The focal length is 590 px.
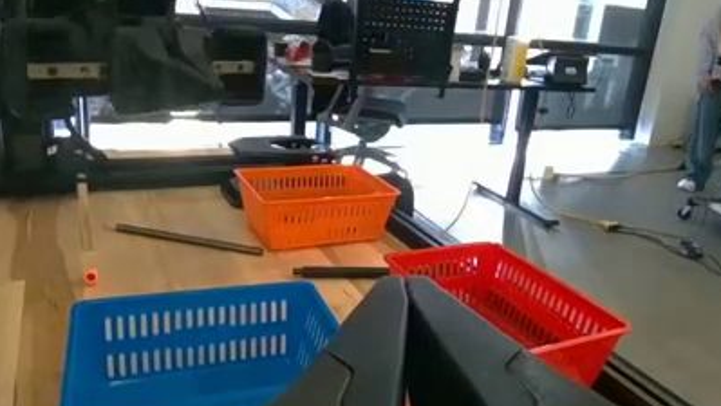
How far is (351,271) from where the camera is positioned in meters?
0.54

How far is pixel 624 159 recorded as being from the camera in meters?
4.82

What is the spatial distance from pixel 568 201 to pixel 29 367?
3666 millimetres

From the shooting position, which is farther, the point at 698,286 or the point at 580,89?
the point at 580,89

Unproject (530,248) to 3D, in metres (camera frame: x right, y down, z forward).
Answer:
(0.845, 0.225, 2.924)

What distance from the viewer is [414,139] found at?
12.345ft

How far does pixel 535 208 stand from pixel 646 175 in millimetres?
1477

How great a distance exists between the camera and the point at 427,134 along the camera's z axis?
12.486 ft

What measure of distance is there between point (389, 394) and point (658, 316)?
102.53 inches

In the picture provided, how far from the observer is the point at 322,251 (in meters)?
0.58

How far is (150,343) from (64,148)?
16.40 inches

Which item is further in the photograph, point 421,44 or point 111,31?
point 421,44

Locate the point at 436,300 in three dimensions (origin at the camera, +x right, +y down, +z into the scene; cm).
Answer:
(1.2, 1.5, 9.3)

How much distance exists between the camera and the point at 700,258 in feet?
9.77

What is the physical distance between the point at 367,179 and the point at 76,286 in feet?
1.05

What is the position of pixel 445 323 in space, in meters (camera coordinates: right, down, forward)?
(0.012, 0.017, 0.084)

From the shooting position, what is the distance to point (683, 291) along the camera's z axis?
8.542ft

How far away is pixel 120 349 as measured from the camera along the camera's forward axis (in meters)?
0.36

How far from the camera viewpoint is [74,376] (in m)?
0.30

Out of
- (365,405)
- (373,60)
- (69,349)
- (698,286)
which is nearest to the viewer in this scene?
(365,405)

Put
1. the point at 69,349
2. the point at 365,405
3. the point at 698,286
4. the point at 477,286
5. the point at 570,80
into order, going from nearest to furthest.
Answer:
the point at 365,405 < the point at 69,349 < the point at 477,286 < the point at 698,286 < the point at 570,80

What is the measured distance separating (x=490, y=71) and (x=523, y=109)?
47.9 cm

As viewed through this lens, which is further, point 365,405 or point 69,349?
point 69,349
